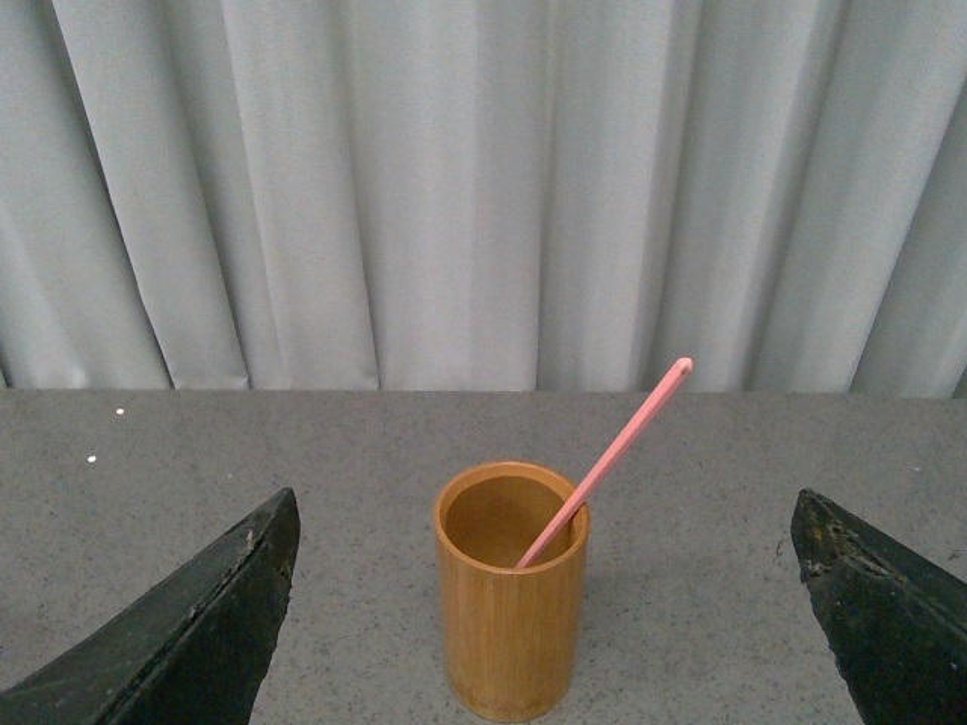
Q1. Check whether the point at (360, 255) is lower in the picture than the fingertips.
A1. No

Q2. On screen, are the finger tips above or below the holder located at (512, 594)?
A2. Above

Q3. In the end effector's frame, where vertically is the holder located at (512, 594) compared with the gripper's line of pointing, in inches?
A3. Down 6.4 inches

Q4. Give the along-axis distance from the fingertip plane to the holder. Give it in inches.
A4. 4.6 inches

